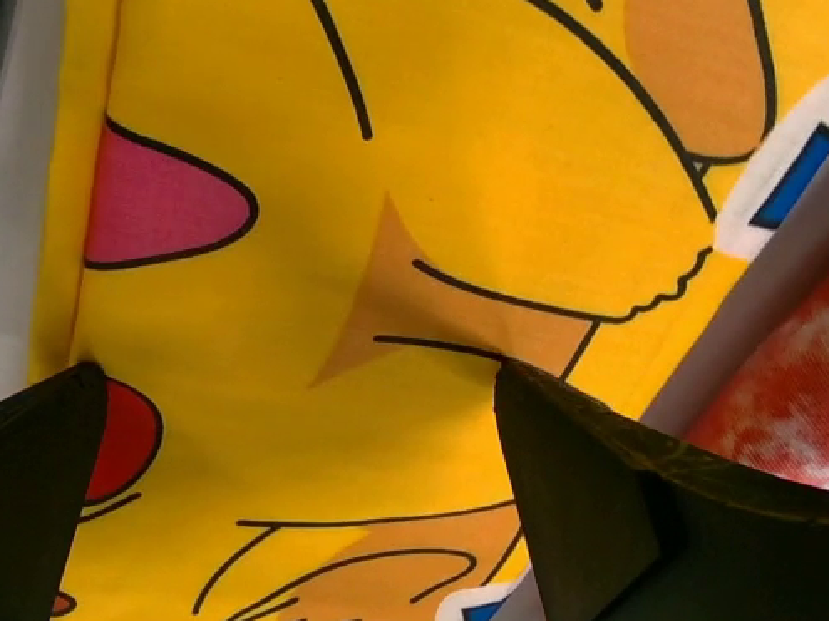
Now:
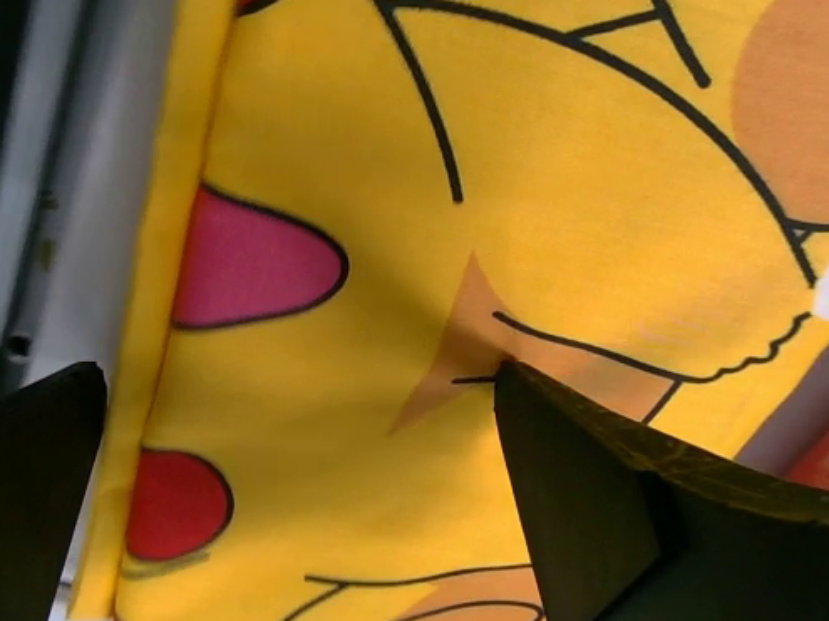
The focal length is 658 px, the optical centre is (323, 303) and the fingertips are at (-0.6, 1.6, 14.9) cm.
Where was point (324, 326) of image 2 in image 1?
[236, 269]
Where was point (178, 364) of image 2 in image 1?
[92, 303]
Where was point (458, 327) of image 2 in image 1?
[377, 277]
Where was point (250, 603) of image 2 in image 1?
[183, 554]
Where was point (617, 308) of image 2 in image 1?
[531, 250]
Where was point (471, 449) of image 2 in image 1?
[398, 404]
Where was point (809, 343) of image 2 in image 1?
[715, 279]
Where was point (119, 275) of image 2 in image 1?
[32, 220]
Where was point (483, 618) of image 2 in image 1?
[417, 566]
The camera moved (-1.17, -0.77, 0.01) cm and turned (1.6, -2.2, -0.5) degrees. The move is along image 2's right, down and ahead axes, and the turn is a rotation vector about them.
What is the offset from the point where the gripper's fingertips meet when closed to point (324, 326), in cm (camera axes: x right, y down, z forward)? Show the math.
Same point in image 1: (236, 269)
Lens distortion: small
With the camera's turn undone = (236, 269) rotated by (-1.6, 2.2, 0.5) degrees = (262, 287)
Shift in x = 262 - 324 = -62 px
Pixels from centre = 262 - 323 = -61 px
Depth = (focal length * move right - pixels from centre * move ahead) / shift = (658 * (-1.17) - (-61) * 0.01) / (-62) = (-769.86 - (-0.61)) / (-62) = -769.25 / (-62) = 12.4 cm
Right of the camera = (x - centre x) * depth / focal length = (324 - 323) * 12.4 / 658 = 0.0 cm
Down from the camera = (y - centre y) * depth / focal length = (326 - 303) * 12.4 / 658 = 0.4 cm
From the fingertips = (right, down, depth) - fingertips = (0.0, 0.4, 12.4) - (-0.6, 1.6, 14.9) = (0.6, -1.2, -2.5) cm
Would the fingertips close on that exact spot? no
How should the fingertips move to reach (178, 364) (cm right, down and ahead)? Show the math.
Same point in image 1: (92, 303)
Lens distortion: small
With the camera's turn undone = (92, 303) rotated by (-1.6, 2.2, 0.5) degrees = (120, 319)
Shift in x = 120 - 178 = -58 px
Pixels from centre = 120 - 323 = -203 px
Depth = (focal length * move right - pixels from centre * move ahead) / shift = (658 * (-1.17) - (-203) * 0.01) / (-58) = (-769.86 - (-2.03)) / (-58) = -767.83 / (-58) = 13.2 cm
Right of the camera = (x - centre x) * depth / focal length = (178 - 323) * 13.2 / 658 = -2.9 cm
Down from the camera = (y - centre y) * depth / focal length = (364 - 303) * 13.2 / 658 = 1.2 cm
From the fingertips = (right, down, depth) - fingertips = (-2.9, 1.2, 13.2) - (-0.6, 1.6, 14.9) = (-2.3, -0.4, -1.7) cm
Would the fingertips close on that exact spot? maybe
